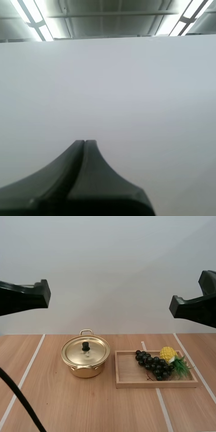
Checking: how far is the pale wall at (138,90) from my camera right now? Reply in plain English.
The depth is 57.4 cm.
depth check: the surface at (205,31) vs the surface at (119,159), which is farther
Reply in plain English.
It would be the surface at (205,31).
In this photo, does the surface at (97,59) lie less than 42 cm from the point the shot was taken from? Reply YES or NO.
NO
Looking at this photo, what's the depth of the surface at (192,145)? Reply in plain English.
It's 55.6 cm away.
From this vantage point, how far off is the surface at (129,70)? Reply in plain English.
Close to 58.3 cm.
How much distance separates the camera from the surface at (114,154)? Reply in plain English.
The camera is 54.5 cm from the surface at (114,154).
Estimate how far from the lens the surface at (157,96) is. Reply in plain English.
Estimated at 57.3 cm.
